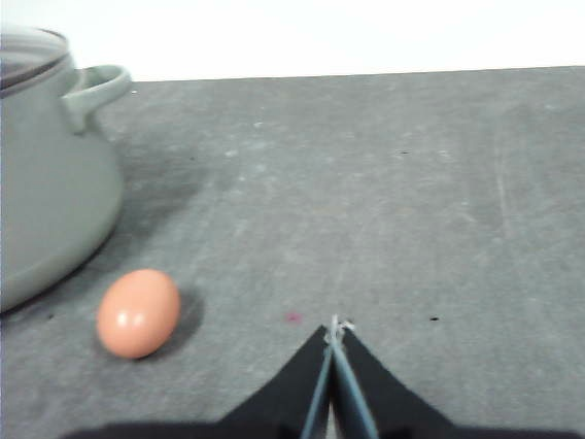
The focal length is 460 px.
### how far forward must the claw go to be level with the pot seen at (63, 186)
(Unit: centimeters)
17.4 cm

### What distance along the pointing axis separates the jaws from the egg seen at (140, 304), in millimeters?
115 mm

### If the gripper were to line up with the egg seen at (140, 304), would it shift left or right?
left

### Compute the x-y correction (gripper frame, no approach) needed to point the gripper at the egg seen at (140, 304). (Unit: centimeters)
left: 10.9 cm, down: 5.2 cm

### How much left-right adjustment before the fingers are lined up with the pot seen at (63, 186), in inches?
left: 6.8 in

